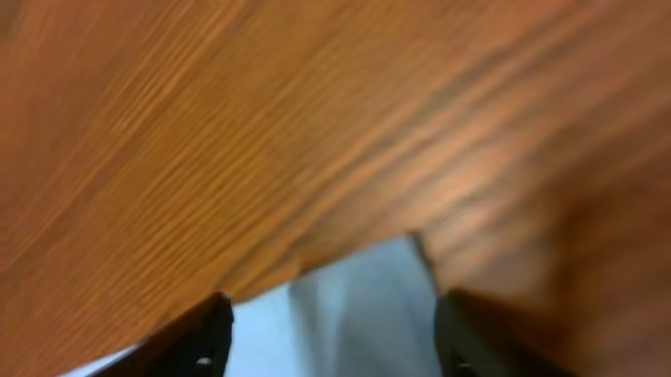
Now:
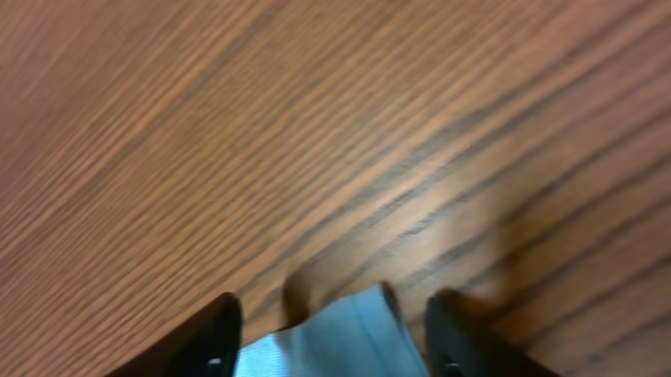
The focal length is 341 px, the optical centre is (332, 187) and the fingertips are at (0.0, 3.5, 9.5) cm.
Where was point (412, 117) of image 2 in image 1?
[430, 61]
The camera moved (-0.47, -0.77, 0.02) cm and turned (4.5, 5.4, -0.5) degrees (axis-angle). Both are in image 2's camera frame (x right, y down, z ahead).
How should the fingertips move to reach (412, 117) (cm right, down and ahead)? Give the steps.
Match in image 1: (430, 61)
Lens distortion: small, but the parallax is too slight for a reliable depth
Estimated depth ≈ 10.9 cm
Right of the camera = (x - centre x) · depth / focal length = (412 - 332) · 10.9 / 341 = 2.6 cm
Down from the camera = (y - centre y) · depth / focal length = (117 - 187) · 10.9 / 341 = -2.2 cm
Offset = (right, down, depth) - fingertips = (2.6, -2.2, 10.9) - (0.0, 3.5, 9.5) = (2.6, -5.7, 1.4) cm
Between the fingers? no
